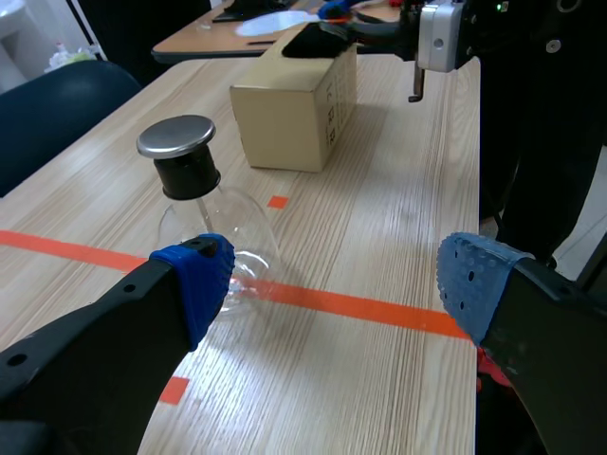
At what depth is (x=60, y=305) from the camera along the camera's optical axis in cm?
34.9

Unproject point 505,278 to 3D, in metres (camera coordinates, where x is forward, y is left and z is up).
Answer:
(0.093, -0.050, -0.011)

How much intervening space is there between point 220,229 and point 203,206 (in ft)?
0.073

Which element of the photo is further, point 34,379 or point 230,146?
point 230,146

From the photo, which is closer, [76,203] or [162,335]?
[162,335]

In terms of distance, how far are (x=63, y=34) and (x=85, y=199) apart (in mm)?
2478

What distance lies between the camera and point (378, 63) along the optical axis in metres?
0.643

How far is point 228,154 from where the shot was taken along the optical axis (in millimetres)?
502

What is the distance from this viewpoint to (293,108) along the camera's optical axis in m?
0.391

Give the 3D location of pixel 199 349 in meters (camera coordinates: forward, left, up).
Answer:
(0.297, 0.085, -0.091)

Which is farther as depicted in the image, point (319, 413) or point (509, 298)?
point (319, 413)

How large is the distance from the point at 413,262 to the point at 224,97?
46.3cm

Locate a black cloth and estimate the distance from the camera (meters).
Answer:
(315, 40), 0.439 meters

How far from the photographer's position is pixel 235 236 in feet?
0.899

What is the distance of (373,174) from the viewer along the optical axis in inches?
16.77

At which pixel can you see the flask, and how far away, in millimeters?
(204, 223), 261 millimeters

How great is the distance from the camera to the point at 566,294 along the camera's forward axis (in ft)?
0.263

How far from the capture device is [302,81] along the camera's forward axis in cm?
38.6

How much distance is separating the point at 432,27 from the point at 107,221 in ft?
1.270
